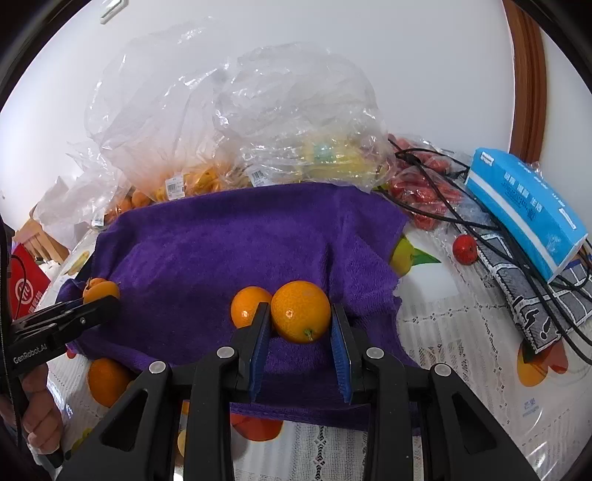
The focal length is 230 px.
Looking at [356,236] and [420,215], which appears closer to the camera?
[356,236]

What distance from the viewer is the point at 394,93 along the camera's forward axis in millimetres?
287

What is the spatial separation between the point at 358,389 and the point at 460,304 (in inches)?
5.05

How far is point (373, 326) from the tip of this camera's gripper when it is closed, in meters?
0.041

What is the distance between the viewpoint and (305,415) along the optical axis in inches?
4.06

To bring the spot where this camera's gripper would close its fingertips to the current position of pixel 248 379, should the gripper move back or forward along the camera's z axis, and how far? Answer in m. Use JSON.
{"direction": "back", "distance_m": 0.062}

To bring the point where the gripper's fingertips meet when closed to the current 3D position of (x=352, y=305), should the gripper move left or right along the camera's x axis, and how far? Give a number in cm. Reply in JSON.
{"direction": "right", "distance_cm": 2.7}

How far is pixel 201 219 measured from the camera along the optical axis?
0.265 meters

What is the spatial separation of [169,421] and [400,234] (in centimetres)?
21.0

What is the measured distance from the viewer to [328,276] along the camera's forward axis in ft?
0.571

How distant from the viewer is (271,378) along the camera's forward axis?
123 millimetres

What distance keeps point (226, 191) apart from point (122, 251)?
0.176 metres

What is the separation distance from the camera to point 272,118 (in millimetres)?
200

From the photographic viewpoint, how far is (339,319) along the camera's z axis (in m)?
0.104

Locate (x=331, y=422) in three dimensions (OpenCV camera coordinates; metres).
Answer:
(0.017, 0.094, 0.100)

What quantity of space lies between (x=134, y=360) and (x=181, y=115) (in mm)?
256

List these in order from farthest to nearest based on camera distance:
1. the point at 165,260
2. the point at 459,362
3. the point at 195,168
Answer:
the point at 195,168 → the point at 165,260 → the point at 459,362

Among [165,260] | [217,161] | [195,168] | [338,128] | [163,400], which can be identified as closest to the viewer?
[163,400]

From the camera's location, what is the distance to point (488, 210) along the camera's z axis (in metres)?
0.185

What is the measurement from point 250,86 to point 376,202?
0.547ft

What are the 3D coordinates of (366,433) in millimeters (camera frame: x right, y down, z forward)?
(37, 102, 95)

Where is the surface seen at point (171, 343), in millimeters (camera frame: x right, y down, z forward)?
(-103, 72, 149)

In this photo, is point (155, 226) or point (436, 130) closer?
point (155, 226)

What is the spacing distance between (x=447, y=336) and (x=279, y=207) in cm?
20.4

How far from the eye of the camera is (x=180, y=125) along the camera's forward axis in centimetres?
22.5

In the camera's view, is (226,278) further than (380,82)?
No

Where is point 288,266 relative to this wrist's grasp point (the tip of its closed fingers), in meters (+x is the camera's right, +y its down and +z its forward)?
(-0.011, -0.024, 0.065)
